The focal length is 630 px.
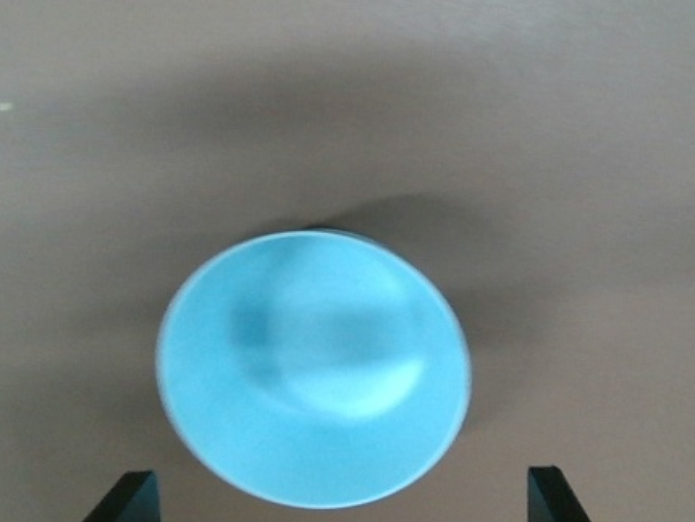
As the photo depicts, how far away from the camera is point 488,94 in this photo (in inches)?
9.89

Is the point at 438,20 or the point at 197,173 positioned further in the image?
the point at 197,173

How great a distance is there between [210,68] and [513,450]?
0.222 m

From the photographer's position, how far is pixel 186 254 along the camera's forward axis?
0.284 metres

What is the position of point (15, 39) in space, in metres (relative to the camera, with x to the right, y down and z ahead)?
(-0.137, -0.091, 0.264)

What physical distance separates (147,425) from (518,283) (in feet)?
0.628

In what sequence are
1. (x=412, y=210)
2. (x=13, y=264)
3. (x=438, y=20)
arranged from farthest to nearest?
(x=13, y=264)
(x=412, y=210)
(x=438, y=20)

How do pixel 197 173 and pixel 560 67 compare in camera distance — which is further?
pixel 197 173

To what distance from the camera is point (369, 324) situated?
0.937 feet

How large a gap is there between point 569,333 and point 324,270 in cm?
11.5

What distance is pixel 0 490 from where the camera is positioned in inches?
13.12

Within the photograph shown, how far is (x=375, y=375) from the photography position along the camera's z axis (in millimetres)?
291

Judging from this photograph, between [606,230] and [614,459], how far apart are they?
116mm

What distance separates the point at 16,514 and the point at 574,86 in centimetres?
34.6

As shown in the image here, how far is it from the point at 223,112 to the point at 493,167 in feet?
0.378

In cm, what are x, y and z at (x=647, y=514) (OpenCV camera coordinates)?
(14.9, 12.7, 30.3)

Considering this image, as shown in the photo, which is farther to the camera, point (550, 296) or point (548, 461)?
point (548, 461)

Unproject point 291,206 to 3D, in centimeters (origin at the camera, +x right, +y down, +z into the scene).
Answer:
(-2.4, -2.4, 27.4)

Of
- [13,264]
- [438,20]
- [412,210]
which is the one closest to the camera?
[438,20]

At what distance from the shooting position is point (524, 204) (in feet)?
0.862

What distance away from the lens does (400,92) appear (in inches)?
10.01

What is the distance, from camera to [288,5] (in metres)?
0.249

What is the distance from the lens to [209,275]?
0.248 meters
